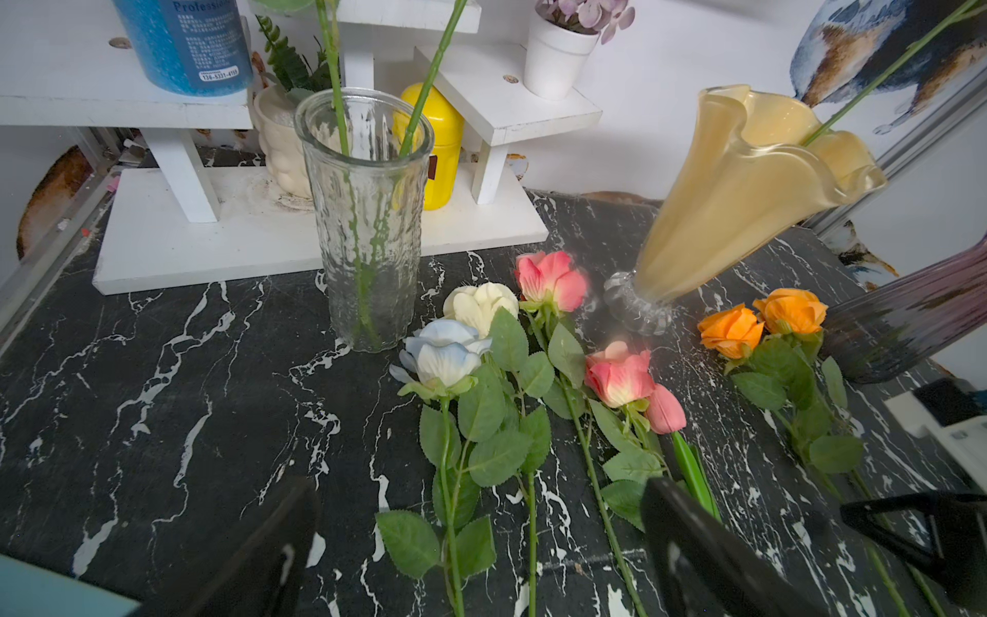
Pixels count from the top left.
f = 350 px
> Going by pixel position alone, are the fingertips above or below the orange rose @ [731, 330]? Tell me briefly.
The fingertips appear below the orange rose @ [731, 330] in the photo.
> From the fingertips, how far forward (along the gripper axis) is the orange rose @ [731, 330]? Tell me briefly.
286 millimetres forward.
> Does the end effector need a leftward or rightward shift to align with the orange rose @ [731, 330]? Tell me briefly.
Pretty sure it's right.
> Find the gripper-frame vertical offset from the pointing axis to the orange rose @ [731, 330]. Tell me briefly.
It's 125 millimetres down.
